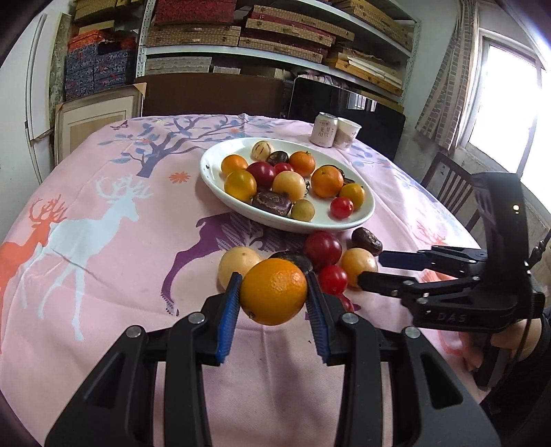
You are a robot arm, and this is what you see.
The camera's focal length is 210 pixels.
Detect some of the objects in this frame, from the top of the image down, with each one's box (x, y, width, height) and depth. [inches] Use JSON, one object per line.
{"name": "white can", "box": [310, 112, 28, 36], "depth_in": 20.1}
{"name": "paper cup", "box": [333, 118, 29, 31], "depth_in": 20.4}
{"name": "white plate", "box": [200, 138, 175, 95], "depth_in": 11.4}
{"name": "red cherry tomato", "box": [274, 163, 20, 13], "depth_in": 12.1}
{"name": "yellow round fruit", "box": [272, 171, 34, 32], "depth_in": 9.8}
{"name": "red cherry tomato", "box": [330, 197, 24, 22], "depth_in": 10.1}
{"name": "red cherry tomato", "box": [303, 231, 39, 41], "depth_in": 7.6}
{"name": "yellow round fruit", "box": [218, 247, 44, 43], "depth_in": 6.2}
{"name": "red cherry tomato", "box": [318, 265, 30, 30], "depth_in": 6.8}

